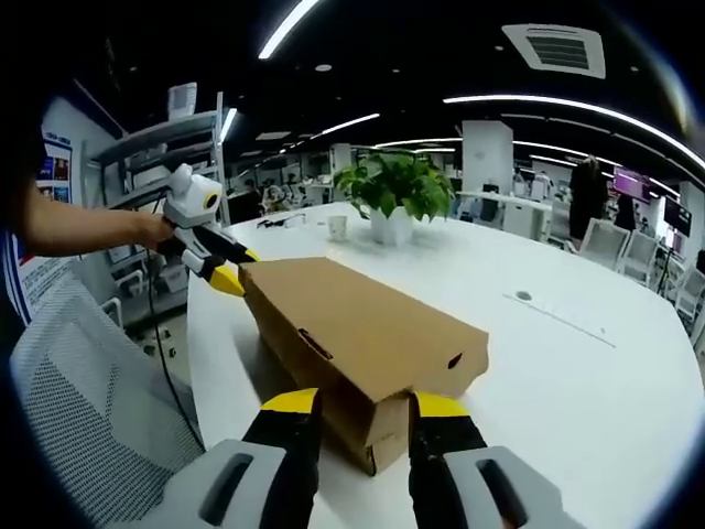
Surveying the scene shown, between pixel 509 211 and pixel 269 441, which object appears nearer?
pixel 269 441

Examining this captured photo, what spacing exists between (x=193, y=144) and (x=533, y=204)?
469.3 cm

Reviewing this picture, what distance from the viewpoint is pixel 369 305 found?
0.594 feet

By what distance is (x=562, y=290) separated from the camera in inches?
16.95

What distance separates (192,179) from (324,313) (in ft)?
0.878

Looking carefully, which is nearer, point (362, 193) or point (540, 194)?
point (362, 193)

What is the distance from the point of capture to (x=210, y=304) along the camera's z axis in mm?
451

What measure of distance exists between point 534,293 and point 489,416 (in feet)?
1.182

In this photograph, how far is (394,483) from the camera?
6.01 inches

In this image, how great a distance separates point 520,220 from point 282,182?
5.749 meters

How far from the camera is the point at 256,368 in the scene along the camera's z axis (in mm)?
291

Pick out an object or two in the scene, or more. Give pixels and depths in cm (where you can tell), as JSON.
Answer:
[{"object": "grey mesh chair", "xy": [89, 408]}, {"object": "plant", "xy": [394, 193], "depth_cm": 62.1}]

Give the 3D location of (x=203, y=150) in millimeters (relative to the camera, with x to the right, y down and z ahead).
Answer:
(-2282, -1902, 2338)

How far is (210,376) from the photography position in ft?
0.880

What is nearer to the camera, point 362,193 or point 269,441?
point 269,441

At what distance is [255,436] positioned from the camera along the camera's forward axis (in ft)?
0.206

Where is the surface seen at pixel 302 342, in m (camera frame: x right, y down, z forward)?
(-0.040, 0.038, 0.145)

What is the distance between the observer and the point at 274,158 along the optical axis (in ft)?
18.273
